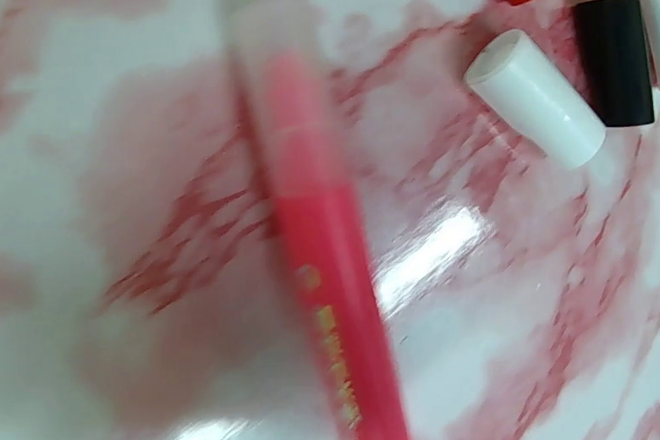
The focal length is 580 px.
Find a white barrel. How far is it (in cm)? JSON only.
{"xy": [513, 75], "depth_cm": 11.2}
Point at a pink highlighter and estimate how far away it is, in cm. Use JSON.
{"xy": [313, 195], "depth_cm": 10.3}
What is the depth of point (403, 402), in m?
0.13
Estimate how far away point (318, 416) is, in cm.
12.1
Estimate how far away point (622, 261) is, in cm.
14.3
